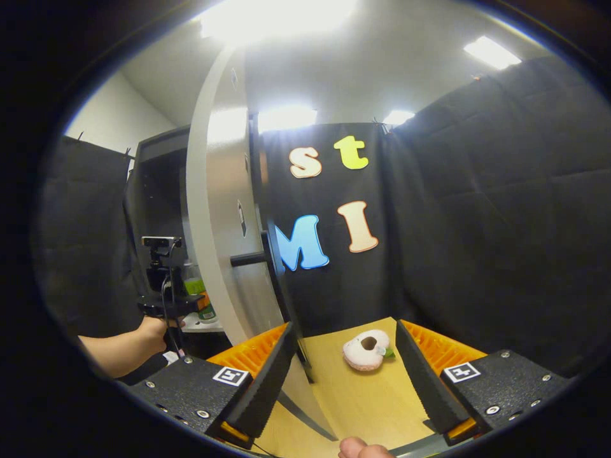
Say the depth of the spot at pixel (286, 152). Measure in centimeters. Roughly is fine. 122 cm
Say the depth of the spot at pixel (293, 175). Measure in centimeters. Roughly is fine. 117 cm
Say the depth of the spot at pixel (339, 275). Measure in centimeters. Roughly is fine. 103 cm
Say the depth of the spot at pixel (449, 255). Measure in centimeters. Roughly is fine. 76 cm
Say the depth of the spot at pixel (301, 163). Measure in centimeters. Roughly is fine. 120 cm
